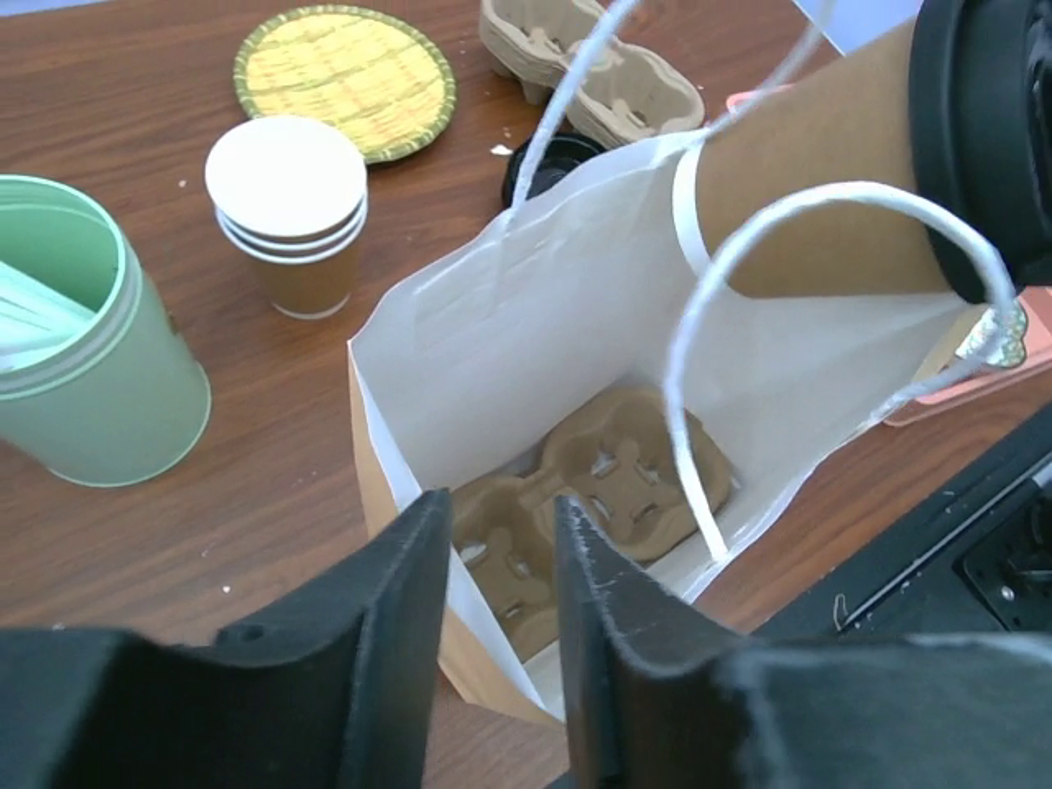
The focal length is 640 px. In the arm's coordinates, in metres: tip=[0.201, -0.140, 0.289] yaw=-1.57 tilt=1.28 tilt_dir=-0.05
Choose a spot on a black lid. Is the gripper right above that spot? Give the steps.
Black lid: at (980, 81)
Spot straight below the gripper: (437, 625)
Error right in the picture: about 0.103 m
Error up in the picture: about 0.091 m
Picture right, in the arm's axes = (cos(yaw), sin(yaw)) = (cos(-1.57), sin(-1.57)) = (0.001, -1.000)
Picture up, in the arm's axes = (-sin(yaw), cos(yaw)) = (1.000, 0.001)
Move = error right * picture right + error up * picture up = 0.103 * (0.001, -1.000) + 0.091 * (1.000, 0.001) = (0.091, -0.103) m
Target = tip + move = (0.201, -0.140) + (0.091, -0.103) = (0.292, -0.243) m
Distance to move = sqrt(0.091^2 + (-0.103)^2) = 0.137 m
Lined up (within 0.02 m)? 0.137 >= 0.02, so no
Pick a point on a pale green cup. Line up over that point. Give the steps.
Pale green cup: at (115, 406)
Spot straight below the gripper: (437, 625)
Error right in the picture: about -0.172 m
Error up in the picture: about 0.091 m
Picture right, in the arm's axes = (cos(yaw), sin(yaw)) = (cos(-1.57), sin(-1.57)) = (0.001, -1.000)
Picture up, in the arm's axes = (-sin(yaw), cos(yaw)) = (1.000, 0.001)
Move = error right * picture right + error up * picture up = -0.172 * (0.001, -1.000) + 0.091 * (1.000, 0.001) = (0.091, 0.172) m
Target = tip + move = (0.201, -0.140) + (0.091, 0.172) = (0.292, 0.032) m
Distance to move = sqrt(0.091^2 + 0.172^2) = 0.195 m
Lined up to begin with (within 0.02 m)? 0.195 >= 0.02, so no
